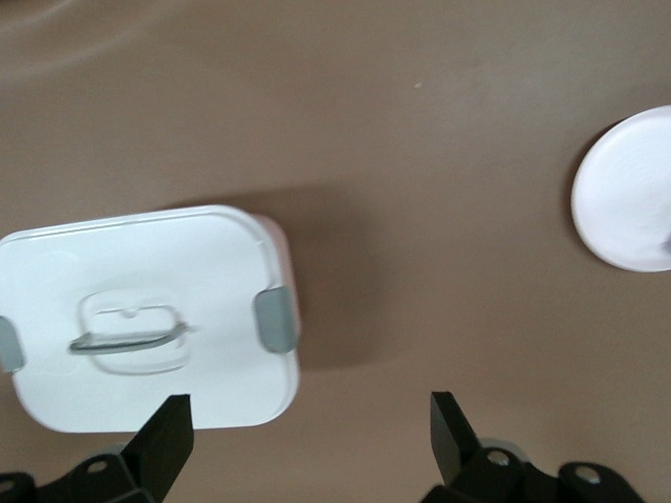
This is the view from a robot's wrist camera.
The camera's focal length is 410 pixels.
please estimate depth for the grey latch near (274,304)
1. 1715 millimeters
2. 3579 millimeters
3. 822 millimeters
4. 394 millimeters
4
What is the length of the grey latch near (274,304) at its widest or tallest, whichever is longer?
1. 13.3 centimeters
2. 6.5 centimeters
2
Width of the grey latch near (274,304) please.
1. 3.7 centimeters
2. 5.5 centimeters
1
